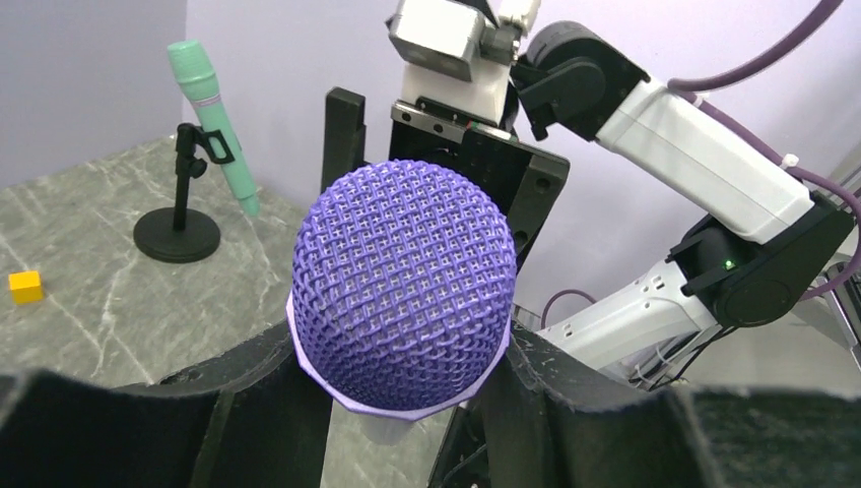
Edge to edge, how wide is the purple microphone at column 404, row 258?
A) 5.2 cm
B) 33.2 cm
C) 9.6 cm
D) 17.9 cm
A
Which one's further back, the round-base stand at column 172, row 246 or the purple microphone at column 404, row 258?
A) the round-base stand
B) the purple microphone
A
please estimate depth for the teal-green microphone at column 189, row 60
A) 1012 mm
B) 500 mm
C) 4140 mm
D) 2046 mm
B
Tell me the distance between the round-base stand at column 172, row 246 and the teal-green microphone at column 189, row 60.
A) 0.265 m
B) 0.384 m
A
